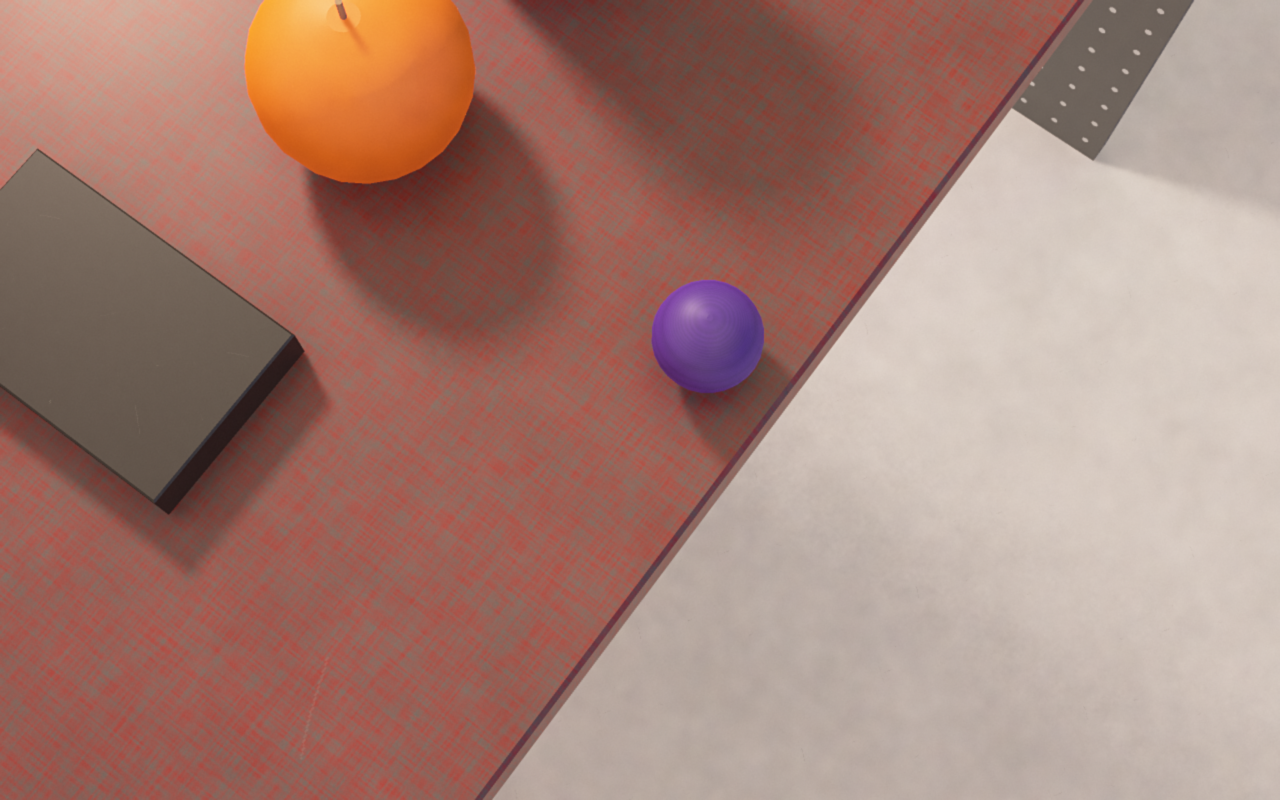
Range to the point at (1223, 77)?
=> Roughly 58.9 in
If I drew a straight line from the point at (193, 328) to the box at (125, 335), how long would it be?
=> Roughly 0.9 in
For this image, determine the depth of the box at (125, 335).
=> Roughly 23.5 in
